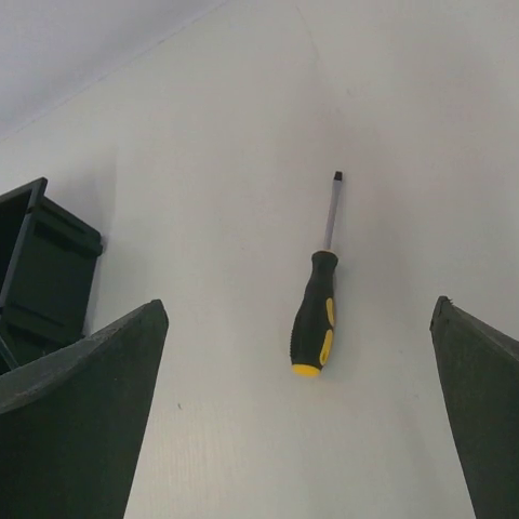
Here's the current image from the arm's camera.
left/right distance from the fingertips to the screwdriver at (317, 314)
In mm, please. right by 10 mm
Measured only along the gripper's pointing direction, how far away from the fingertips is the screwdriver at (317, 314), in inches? around 2.7 in
